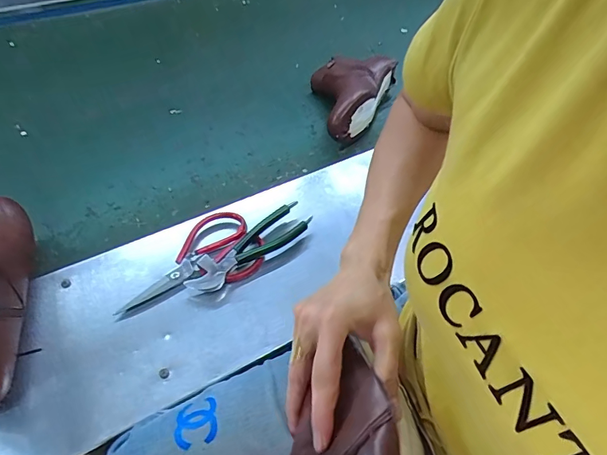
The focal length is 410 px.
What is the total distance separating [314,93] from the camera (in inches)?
32.04

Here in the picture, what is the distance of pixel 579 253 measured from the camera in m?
0.176

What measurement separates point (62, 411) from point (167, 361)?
0.377 feet

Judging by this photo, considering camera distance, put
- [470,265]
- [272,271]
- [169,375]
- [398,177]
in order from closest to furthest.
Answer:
[470,265] < [398,177] < [169,375] < [272,271]

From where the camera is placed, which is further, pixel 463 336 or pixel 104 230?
pixel 104 230

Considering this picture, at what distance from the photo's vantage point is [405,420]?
0.295 m

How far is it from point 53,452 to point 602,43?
536mm

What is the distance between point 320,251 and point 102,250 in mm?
300

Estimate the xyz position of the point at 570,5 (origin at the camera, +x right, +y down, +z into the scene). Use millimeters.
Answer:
(122, -101, 190)

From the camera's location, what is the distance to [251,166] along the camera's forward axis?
706 mm

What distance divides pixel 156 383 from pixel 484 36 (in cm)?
44.6

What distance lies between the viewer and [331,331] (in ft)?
0.982

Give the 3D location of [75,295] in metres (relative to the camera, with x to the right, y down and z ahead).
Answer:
(-0.286, 0.085, 0.501)

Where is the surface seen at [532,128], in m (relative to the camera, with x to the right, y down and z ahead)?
(0.107, -0.046, 0.195)

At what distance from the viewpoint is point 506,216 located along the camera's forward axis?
0.196 metres

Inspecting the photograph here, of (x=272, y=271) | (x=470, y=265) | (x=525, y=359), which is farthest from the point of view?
(x=272, y=271)

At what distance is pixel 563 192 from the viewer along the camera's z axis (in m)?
0.181

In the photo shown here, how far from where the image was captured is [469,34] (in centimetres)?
24.4

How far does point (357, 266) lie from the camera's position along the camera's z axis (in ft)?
1.189

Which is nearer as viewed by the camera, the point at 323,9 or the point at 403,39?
the point at 323,9

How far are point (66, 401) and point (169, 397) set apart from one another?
0.362 feet

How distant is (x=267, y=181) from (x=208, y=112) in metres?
0.214

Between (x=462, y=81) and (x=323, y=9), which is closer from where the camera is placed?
(x=462, y=81)
